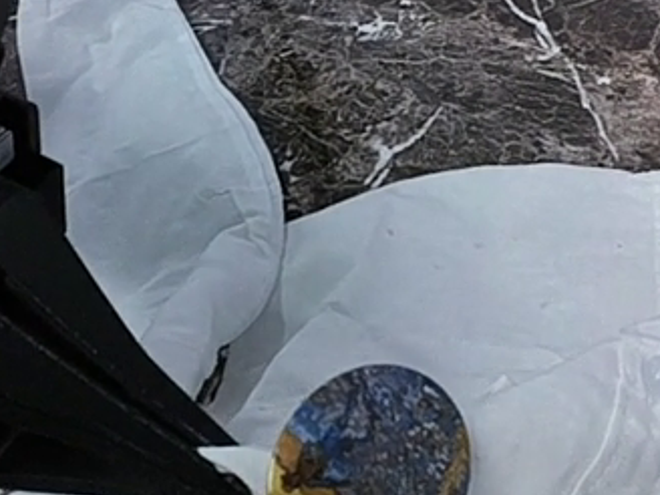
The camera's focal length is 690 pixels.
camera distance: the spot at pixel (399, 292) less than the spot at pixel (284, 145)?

yes

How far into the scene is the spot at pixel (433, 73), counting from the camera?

41.4 cm

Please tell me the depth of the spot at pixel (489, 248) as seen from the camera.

32.2 cm

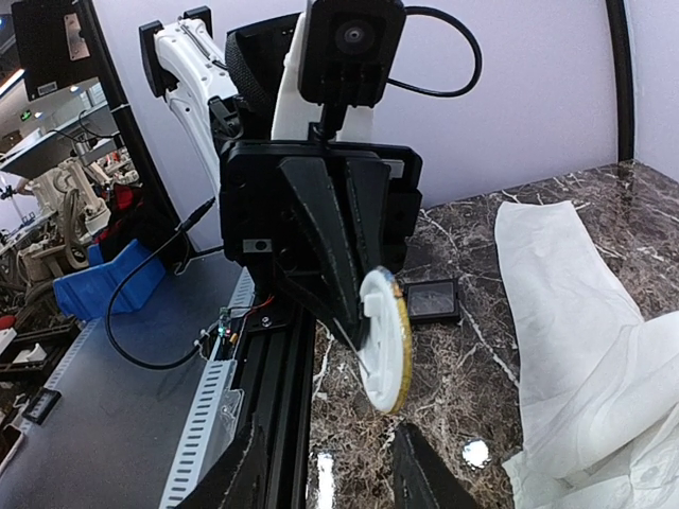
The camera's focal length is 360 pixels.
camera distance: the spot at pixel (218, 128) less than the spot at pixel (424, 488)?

no

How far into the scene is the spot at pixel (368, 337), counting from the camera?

10.6 cm

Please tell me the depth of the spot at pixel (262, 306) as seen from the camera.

51.3 cm

